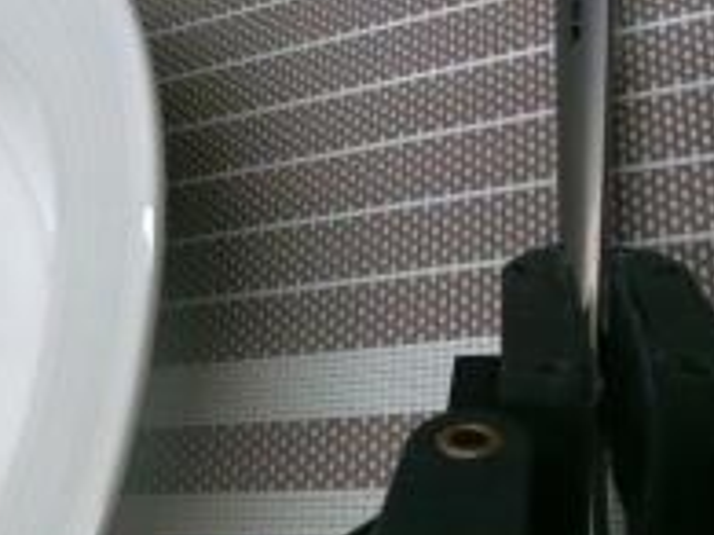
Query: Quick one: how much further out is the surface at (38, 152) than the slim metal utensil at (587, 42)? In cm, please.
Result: 4.5 centimeters
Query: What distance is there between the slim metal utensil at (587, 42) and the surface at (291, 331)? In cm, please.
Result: 7.1 centimeters
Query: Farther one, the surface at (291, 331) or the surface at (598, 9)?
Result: the surface at (291, 331)
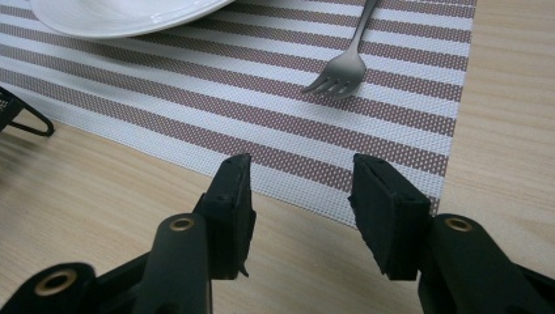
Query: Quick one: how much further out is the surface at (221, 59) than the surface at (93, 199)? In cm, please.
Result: 3.8 centimeters
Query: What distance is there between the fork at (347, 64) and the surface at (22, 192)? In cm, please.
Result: 20.4 centimeters
